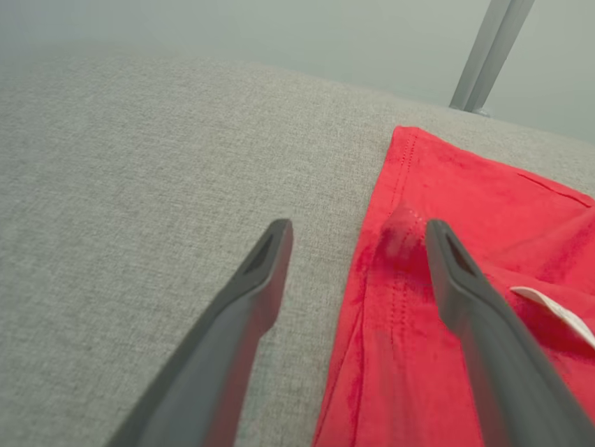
(1) How much distance separates the camera from the metal post at (x=494, y=40)?
[A] 538mm
[B] 1135mm
Solution: A
(2) How much distance separates the camera from the spot at pixel (x=179, y=178)?
[A] 103mm
[B] 28mm
[C] 54mm
[D] 200mm
Solution: D
(3) How much distance separates the camera from the spot at pixel (x=59, y=160)?
[A] 100mm
[B] 206mm
[C] 48mm
[D] 23mm
Solution: B
